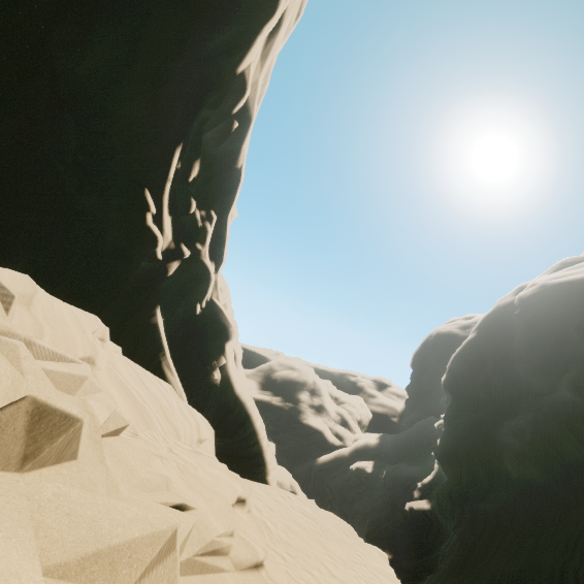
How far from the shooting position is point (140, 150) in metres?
11.8

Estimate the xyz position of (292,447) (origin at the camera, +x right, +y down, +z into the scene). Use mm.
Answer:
(134, 36447, 78356)

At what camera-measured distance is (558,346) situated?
2619 cm

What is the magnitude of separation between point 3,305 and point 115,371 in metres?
7.13

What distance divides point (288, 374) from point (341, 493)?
26.3 m

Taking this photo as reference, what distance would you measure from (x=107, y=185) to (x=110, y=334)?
602 cm

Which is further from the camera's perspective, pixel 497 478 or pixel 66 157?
pixel 497 478

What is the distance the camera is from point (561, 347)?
1021 inches

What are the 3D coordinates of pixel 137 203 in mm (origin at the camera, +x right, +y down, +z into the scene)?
(-5689, -3263, 12209)

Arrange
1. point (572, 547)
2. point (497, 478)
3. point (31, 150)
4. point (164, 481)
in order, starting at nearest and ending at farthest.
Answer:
point (164, 481), point (31, 150), point (572, 547), point (497, 478)

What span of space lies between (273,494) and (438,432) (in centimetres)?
4983

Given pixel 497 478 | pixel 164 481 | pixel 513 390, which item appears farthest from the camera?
pixel 513 390

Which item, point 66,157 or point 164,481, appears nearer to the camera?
point 164,481

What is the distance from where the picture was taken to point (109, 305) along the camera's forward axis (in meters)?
13.5

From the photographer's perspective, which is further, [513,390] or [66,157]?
[513,390]

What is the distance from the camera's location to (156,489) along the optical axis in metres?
5.31

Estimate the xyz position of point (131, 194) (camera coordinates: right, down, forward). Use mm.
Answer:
(-5887, -3587, 12144)

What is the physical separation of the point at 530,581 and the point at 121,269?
1158 inches

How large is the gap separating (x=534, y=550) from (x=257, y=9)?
33.5 m

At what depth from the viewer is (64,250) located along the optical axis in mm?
11474

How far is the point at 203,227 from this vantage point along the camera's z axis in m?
15.9

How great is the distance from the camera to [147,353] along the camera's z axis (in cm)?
1556

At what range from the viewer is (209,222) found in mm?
16283
